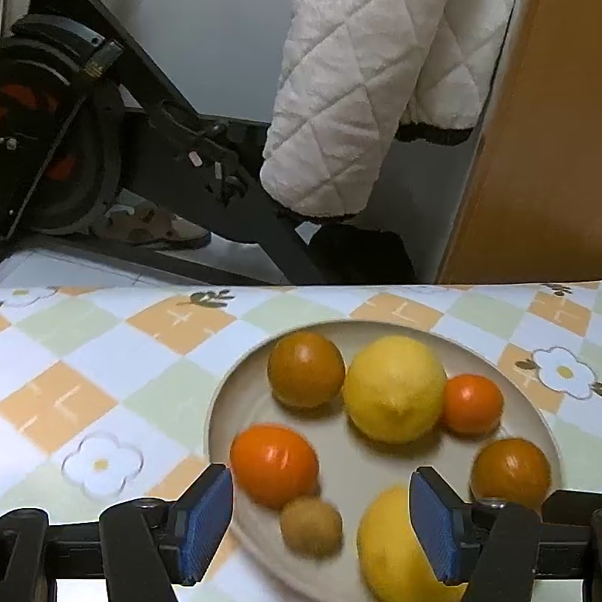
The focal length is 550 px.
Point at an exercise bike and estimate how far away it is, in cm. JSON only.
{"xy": [54, 142], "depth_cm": 97.6}
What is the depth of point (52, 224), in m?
1.143
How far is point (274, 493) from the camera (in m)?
0.252
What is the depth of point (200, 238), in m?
1.302
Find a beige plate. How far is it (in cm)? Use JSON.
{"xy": [358, 469], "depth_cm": 29.4}
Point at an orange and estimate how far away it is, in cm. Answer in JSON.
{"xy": [271, 459], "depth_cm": 25.3}
